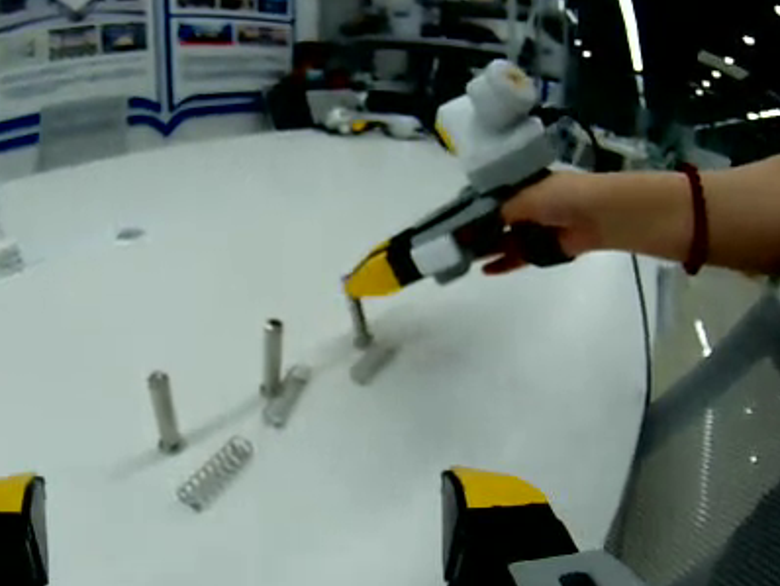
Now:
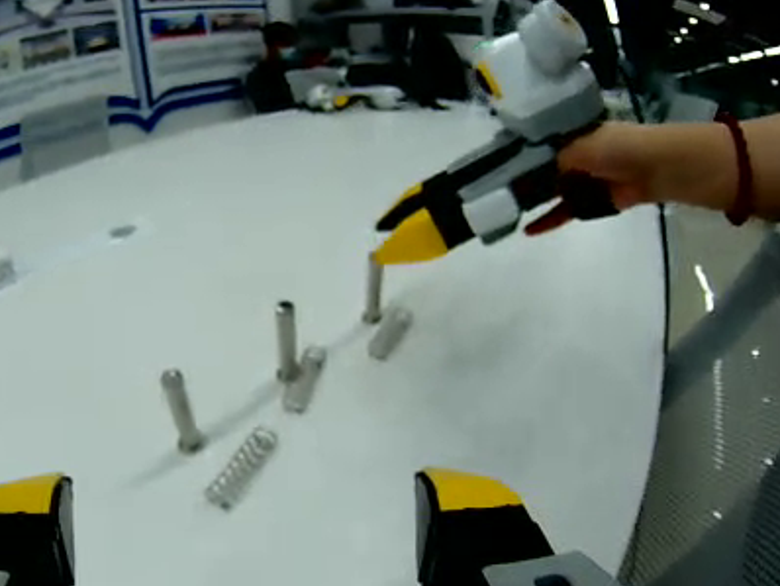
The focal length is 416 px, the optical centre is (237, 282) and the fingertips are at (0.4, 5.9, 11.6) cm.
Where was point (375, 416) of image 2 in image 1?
[352, 436]
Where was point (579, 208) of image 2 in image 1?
[533, 254]
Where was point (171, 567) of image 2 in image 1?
[140, 559]
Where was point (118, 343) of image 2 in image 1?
[112, 342]
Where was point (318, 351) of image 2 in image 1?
[302, 370]
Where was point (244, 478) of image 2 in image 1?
[217, 483]
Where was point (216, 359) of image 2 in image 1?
[204, 364]
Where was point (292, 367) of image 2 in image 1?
[276, 383]
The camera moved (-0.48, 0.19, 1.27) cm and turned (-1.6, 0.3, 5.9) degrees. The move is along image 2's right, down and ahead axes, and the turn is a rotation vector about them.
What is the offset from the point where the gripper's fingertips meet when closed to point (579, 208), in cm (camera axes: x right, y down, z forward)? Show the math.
Same point in image 1: (533, 254)
Lens distortion: too large to triangulate
Depth ≈ 20.3 cm
Right of the camera ≈ 22.6 cm
Down from the camera ≈ -4.9 cm
Offset = (right, down, depth) − fingertips = (22.6, -4.9, 20.3) − (0.4, 5.9, 11.6) = (22.2, -10.8, 8.7) cm
Would closing now pinch that exact spot? no
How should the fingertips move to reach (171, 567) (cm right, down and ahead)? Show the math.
Same point in image 1: (140, 559)
Lens distortion: too large to triangulate
Depth ≈ 16.8 cm
Right of the camera ≈ -3.2 cm
Down from the camera ≈ 14.0 cm
Offset = (right, down, depth) − fingertips = (-3.2, 14.0, 16.8) − (0.4, 5.9, 11.6) = (-3.6, 8.1, 5.2) cm
Would closing now pinch that exact spot? no
